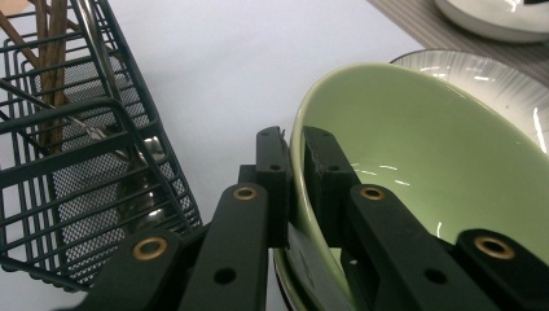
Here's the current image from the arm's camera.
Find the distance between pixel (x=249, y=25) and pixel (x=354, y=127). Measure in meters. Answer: 0.241 m
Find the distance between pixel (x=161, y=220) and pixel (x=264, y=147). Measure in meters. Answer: 0.106 m
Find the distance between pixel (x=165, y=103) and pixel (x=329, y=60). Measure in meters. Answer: 0.185 m
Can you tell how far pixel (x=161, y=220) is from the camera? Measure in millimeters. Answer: 169 mm
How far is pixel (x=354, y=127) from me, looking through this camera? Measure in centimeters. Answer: 17.1 cm
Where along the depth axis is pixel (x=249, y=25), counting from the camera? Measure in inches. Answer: 13.7 in
